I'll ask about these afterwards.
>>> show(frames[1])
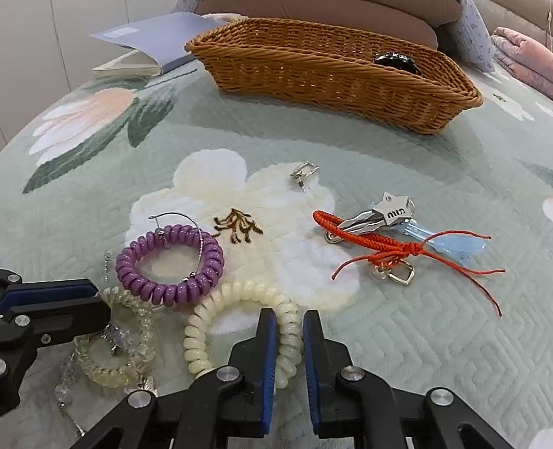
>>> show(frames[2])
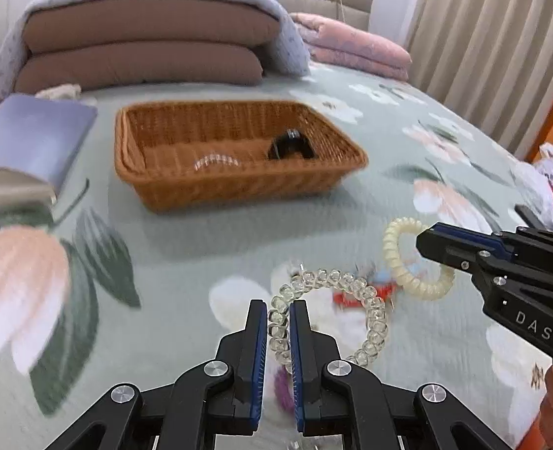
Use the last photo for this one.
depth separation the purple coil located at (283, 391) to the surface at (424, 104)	95.6 cm
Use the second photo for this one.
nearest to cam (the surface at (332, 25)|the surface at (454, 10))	The surface at (332, 25)
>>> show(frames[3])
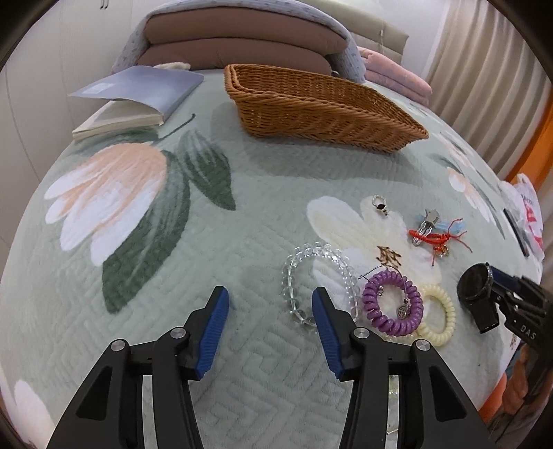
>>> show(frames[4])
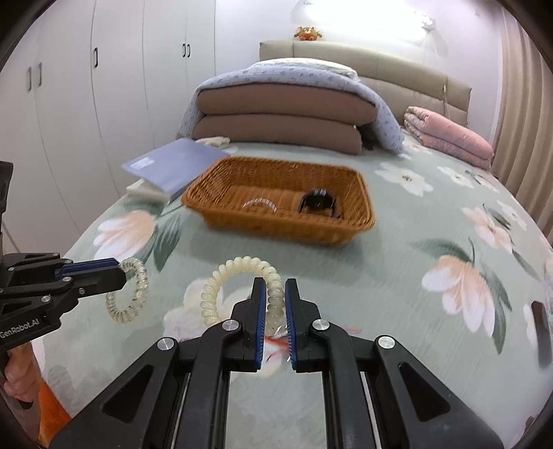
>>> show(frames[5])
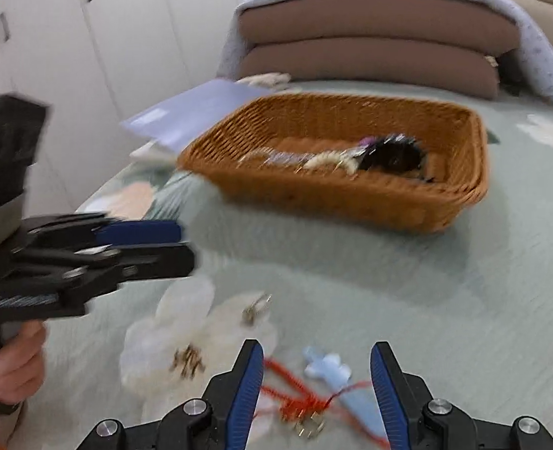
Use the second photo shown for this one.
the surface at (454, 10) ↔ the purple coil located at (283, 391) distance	244.6 cm
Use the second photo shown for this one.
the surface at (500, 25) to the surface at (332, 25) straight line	118.6 cm
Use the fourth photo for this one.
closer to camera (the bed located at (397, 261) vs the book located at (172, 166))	The bed
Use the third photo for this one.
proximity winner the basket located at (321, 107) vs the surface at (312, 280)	The surface at (312, 280)
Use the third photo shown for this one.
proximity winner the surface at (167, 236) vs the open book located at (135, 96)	The surface at (167, 236)
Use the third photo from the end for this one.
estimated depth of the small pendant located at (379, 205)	19.5 cm
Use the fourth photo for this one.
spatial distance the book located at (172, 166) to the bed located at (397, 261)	51.7 cm
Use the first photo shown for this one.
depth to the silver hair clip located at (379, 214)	16.3 cm
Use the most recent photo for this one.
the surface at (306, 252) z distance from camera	24.9 cm
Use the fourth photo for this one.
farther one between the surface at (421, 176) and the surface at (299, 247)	The surface at (421, 176)
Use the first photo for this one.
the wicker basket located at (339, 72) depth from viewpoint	21.6 cm
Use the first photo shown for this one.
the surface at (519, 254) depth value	15.7 cm
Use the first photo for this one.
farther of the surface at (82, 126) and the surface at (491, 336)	The surface at (82, 126)
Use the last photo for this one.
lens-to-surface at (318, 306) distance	20.7 cm
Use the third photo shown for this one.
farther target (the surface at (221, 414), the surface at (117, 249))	The surface at (117, 249)
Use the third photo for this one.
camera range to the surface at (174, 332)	7.3 cm
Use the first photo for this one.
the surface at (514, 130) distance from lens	31.6 cm
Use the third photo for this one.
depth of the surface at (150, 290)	11.5 cm
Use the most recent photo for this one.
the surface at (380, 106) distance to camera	32.9 cm
